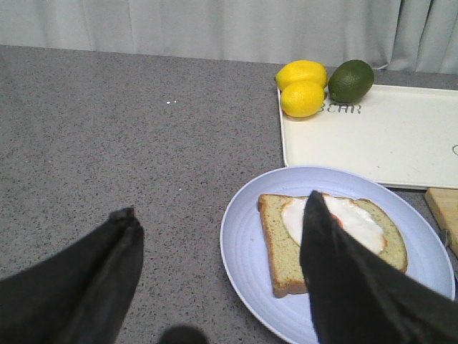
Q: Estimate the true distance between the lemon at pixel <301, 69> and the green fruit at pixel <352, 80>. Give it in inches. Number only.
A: 3.3
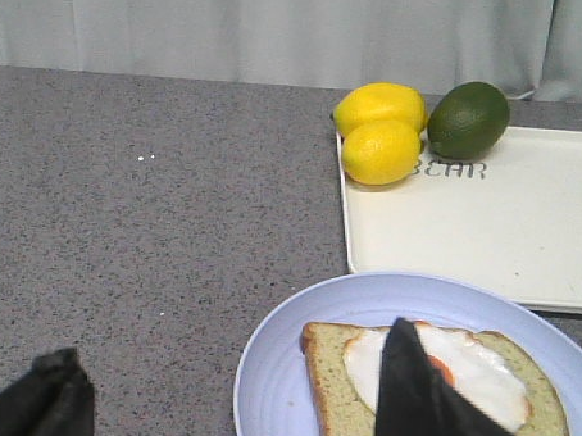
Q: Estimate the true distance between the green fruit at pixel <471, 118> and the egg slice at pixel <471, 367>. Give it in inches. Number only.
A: 11.3
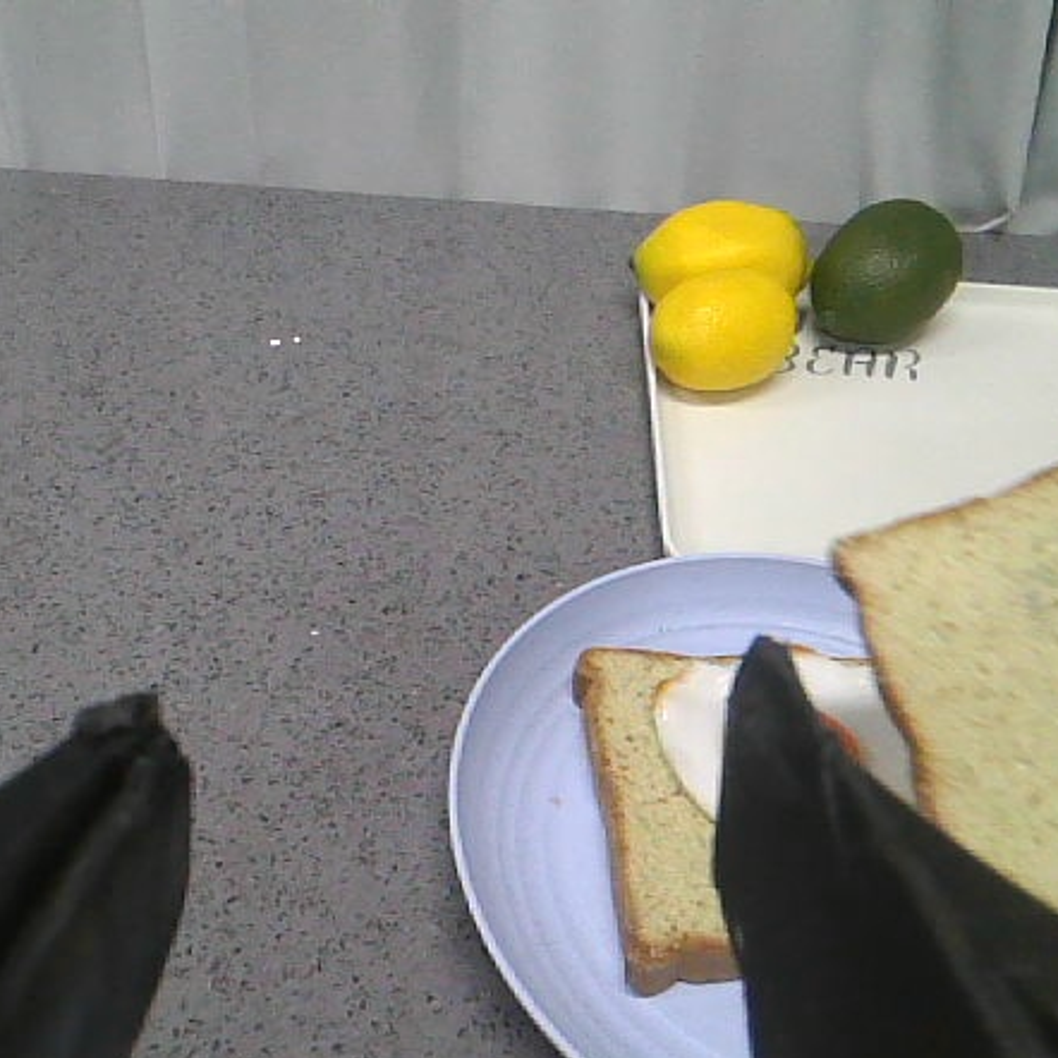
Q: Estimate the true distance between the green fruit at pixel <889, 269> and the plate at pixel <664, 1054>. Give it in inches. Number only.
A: 15.7
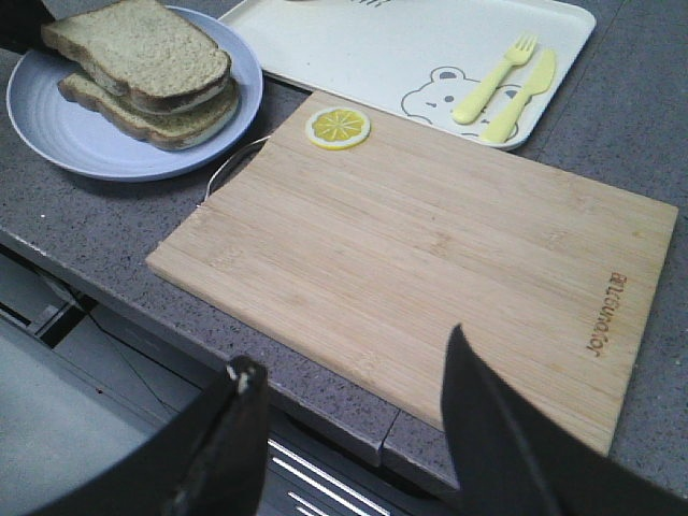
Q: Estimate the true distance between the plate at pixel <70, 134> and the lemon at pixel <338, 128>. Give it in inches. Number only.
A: 10.2
